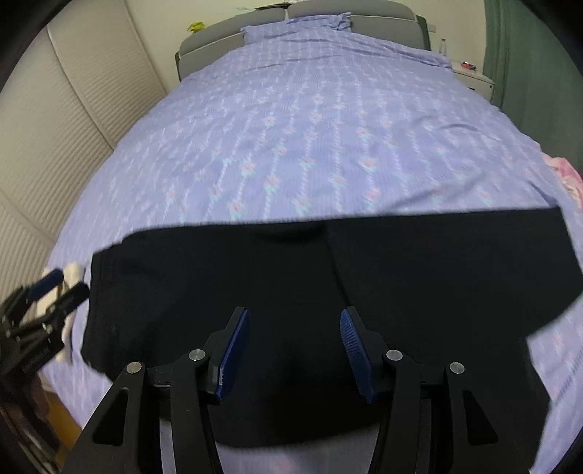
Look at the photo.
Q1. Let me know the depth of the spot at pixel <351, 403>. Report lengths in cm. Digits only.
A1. 17.2

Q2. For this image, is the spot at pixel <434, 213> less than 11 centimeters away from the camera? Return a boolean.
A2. False

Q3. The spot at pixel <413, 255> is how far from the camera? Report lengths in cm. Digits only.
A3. 23.0

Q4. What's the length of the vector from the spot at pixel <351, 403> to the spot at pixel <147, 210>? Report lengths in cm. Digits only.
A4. 46.5

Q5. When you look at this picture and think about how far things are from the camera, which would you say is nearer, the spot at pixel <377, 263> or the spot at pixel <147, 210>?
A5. spot at pixel <377, 263>

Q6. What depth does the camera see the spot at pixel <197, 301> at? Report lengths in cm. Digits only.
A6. 25.5

